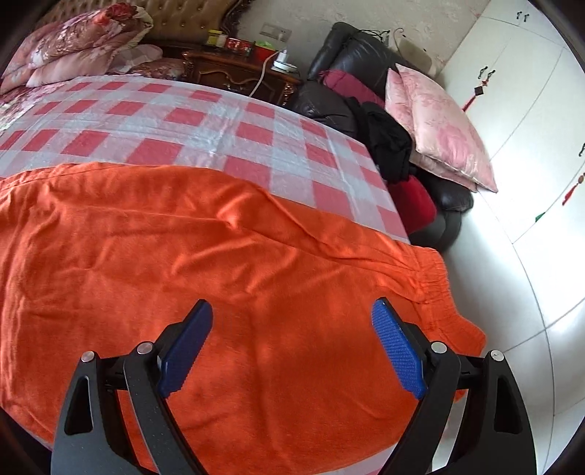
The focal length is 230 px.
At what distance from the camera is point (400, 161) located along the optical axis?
0.665m

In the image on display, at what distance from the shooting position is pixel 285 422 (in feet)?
0.347

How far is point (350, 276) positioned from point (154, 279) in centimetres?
16.0

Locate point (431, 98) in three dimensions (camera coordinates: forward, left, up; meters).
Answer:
(0.653, -0.552, 0.581)

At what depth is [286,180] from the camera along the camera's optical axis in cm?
27.3

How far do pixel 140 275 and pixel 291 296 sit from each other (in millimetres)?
110

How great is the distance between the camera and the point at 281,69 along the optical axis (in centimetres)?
86.4

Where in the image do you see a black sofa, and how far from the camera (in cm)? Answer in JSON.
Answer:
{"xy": [343, 106], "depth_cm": 67.3}

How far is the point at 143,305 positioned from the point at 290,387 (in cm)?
10.7

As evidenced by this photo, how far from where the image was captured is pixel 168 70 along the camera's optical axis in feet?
2.367

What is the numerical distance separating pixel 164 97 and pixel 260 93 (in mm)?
733

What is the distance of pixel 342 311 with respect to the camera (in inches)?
6.73

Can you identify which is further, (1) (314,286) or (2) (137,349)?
(1) (314,286)

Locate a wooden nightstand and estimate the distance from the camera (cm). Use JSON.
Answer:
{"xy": [233, 73], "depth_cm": 77.3}

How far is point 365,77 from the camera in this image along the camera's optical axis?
853mm

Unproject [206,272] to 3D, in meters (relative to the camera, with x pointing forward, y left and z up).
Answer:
(0.149, 0.062, -0.022)

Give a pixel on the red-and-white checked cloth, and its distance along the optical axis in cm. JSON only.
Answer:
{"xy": [189, 121], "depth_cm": 27.1}

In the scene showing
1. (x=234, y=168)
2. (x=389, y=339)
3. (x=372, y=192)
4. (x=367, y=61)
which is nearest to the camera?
(x=389, y=339)

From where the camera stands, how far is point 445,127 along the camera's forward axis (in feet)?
2.108

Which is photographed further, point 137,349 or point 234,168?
point 234,168
